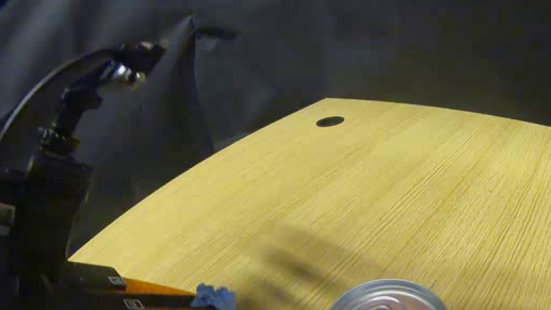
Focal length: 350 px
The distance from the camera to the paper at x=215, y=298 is 25.2 centimeters.
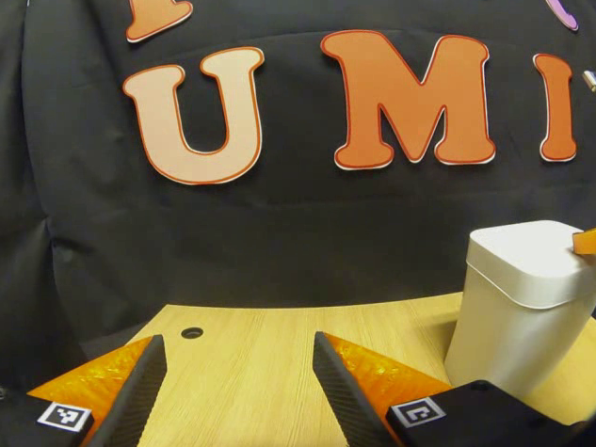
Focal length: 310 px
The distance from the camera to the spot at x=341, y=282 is 67.4 centimeters.
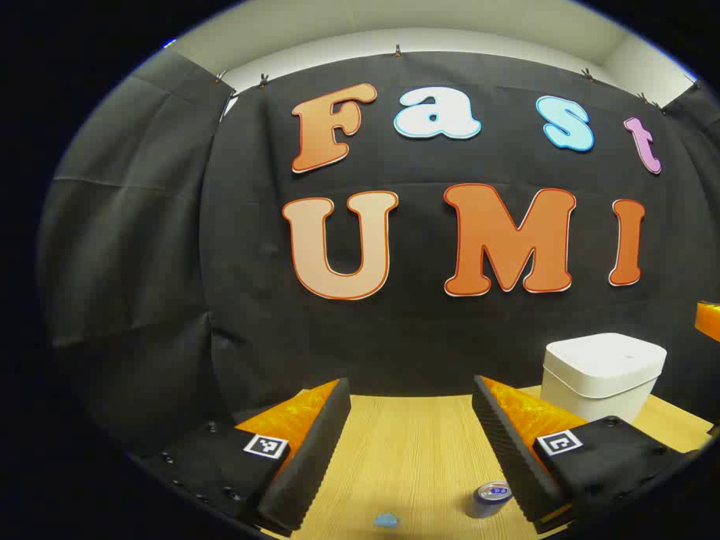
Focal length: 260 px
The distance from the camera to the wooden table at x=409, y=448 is 39.8 centimeters.
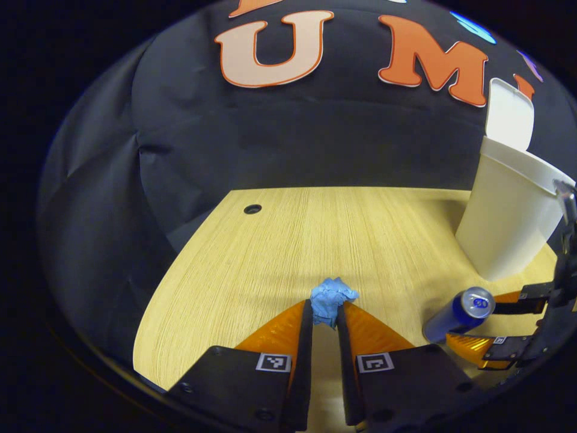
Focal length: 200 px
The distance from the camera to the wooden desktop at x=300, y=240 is 40.0 centimeters.
